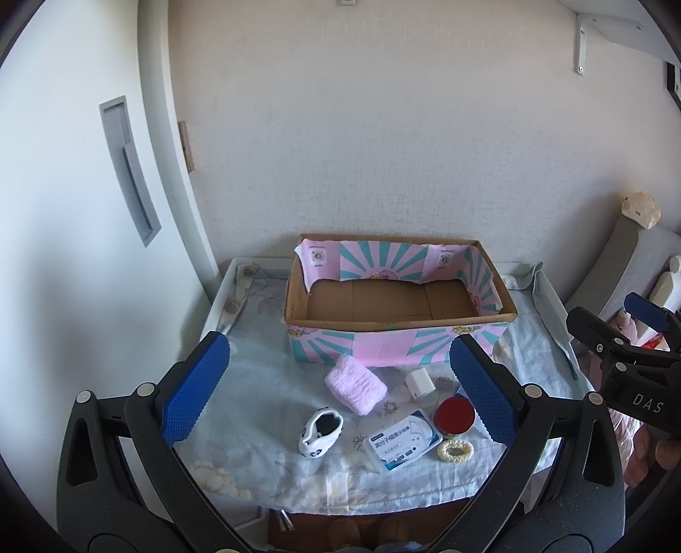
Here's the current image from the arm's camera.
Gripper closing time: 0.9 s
> Which one is farther, camera-wise: point <354, 72> or point <242, 256>? Reply in plain English.
Of the two, point <354, 72> and point <242, 256>, the farther is point <242, 256>.
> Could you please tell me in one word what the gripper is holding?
Nothing
> How far away from the viewer does the table at <255, 481> sit? No need to be exact. Reply in plain English.
The image puts the table at <255, 481> at a depth of 10 in.
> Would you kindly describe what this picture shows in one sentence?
A black gripper with blue pads is open over a cloth-covered surface with an empty pink and teal patterned cardboard box and several small items, including a fluffy pink object, a white cube and a round red-topped item.
> What's the z-distance of point <207, 454> from the camera? No need to be exact. Reply in plain English.
Looking through the camera, point <207, 454> is about 10 in away.
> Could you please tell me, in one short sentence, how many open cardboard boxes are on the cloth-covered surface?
There is one open cardboard box.
> What's the camera's distance to point <278, 147>? No need to be exact. Reply in plain English.
From where the picture was taken, point <278, 147> is about 13 in away.
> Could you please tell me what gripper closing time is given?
0.9 s
